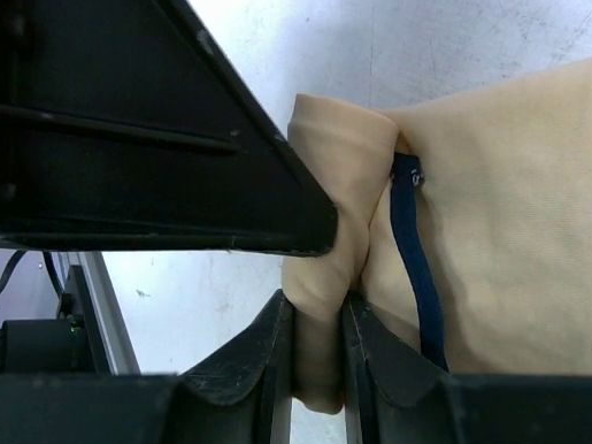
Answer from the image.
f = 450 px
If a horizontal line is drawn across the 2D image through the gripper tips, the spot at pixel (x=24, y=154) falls above it.
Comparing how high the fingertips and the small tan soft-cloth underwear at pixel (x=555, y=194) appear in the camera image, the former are lower.
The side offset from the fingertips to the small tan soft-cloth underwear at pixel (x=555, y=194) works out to 2.3 inches right.
